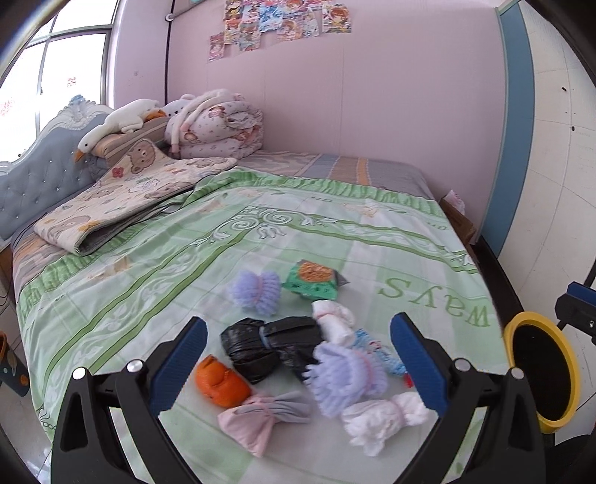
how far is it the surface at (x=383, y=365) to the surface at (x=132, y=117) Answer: 72.6 inches
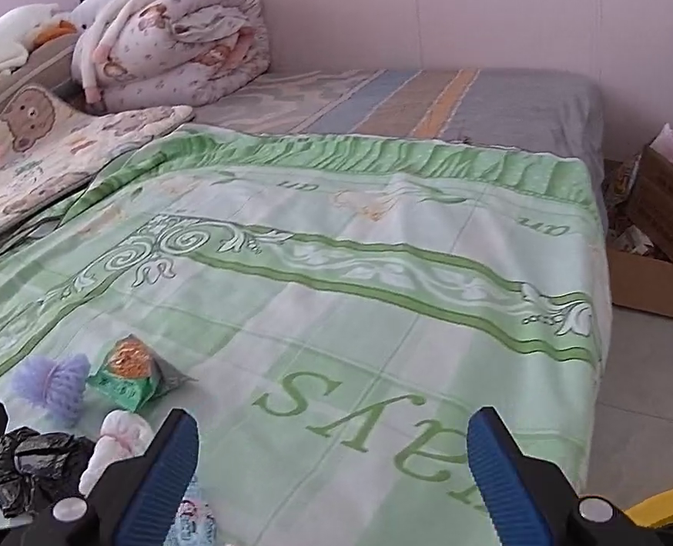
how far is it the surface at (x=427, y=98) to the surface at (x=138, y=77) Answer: 36.3 inches
